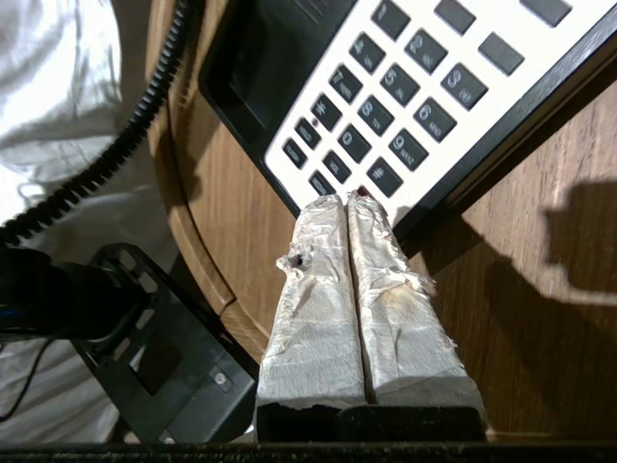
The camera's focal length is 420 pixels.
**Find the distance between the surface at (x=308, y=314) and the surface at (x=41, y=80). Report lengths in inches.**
17.3 inches.

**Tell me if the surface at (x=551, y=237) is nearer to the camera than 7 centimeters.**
Nope.

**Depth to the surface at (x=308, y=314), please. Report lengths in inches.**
3.2 inches.

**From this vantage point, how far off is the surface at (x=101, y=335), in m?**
0.466 meters.

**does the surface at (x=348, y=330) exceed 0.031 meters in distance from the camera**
Yep.

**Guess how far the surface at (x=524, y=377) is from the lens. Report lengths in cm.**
18.4 centimeters.

